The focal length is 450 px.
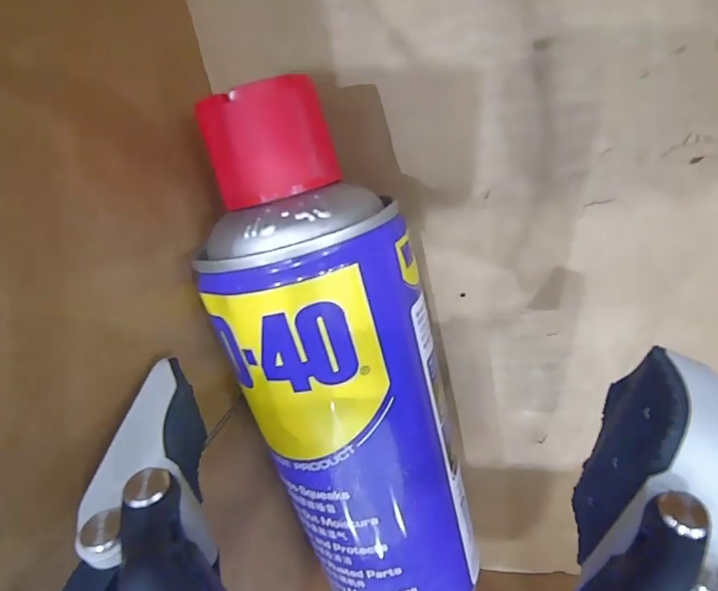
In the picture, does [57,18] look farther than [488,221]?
No

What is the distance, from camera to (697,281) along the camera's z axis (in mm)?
144

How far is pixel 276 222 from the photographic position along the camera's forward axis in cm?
11.6

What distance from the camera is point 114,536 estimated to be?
0.254 feet

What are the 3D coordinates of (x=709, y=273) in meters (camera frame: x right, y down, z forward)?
(0.119, -0.008, 0.142)

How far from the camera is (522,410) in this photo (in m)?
0.179

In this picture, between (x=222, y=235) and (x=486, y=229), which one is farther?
(x=486, y=229)

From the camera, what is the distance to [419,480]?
5.45 inches

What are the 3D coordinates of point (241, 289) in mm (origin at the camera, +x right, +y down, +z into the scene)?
(-30, -1, 116)

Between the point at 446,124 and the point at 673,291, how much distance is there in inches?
3.85

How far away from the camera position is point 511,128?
0.469 feet

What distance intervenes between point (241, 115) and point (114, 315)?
0.057 metres

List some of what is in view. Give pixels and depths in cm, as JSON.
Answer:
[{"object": "open brown cardboard box", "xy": [654, 147], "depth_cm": 13.4}, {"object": "red cap", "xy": [271, 144], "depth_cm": 11.7}]

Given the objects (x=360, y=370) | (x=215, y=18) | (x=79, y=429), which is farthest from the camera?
(x=215, y=18)

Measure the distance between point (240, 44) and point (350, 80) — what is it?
0.037 meters

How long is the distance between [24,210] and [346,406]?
0.277 feet

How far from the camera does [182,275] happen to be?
0.450ft

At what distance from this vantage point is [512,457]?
18.8 cm
